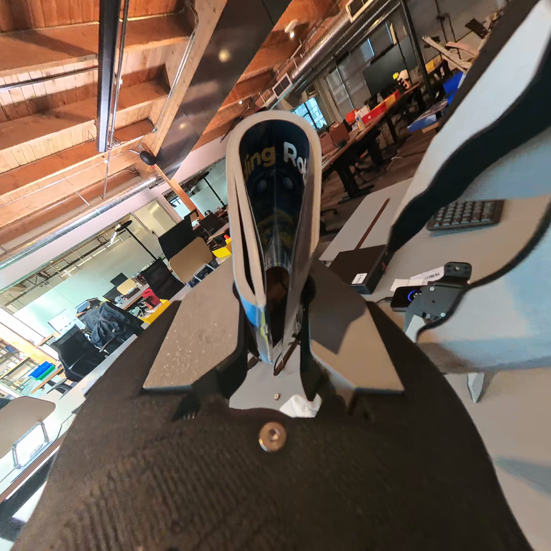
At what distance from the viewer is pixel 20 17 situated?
2.155 metres

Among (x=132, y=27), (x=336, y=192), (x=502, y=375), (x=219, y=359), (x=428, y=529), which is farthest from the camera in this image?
(x=336, y=192)

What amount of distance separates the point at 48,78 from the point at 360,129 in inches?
170.93

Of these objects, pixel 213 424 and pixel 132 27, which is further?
pixel 132 27

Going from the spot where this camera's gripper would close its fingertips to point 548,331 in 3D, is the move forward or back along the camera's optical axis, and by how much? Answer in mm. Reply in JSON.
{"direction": "back", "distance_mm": 100}

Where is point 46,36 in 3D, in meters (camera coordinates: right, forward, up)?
(-2.334, 2.361, 2.437)

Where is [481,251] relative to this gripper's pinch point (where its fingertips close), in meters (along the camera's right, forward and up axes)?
(0.456, 0.359, 0.039)

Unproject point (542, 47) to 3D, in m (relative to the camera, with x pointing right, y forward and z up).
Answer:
(0.073, 0.064, 0.063)

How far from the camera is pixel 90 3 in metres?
2.435

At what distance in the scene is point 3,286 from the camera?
495.5 centimetres

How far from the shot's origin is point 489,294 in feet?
0.217

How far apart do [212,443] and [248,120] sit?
113 mm

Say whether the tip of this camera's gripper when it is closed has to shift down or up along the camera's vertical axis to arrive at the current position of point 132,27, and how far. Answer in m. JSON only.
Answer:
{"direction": "up", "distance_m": 3.059}

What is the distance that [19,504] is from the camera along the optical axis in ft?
3.823

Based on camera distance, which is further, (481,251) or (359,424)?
(481,251)

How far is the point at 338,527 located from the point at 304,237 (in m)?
0.068

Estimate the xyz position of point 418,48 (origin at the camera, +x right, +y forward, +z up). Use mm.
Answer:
(1571, 2533, 2489)

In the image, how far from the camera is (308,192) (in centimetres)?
8.4

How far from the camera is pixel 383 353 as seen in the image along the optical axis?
0.073 meters

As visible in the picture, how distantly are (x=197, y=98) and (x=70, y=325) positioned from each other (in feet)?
14.293

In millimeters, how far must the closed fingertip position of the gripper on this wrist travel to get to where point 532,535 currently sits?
363

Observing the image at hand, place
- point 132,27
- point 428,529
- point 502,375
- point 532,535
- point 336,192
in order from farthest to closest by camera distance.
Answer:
point 336,192 → point 132,27 → point 502,375 → point 532,535 → point 428,529

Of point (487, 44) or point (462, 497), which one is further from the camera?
point (487, 44)

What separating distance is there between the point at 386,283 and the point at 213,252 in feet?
6.989

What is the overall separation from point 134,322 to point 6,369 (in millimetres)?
4577

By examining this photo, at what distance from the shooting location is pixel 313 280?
104 mm

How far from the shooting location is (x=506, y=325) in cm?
6.1
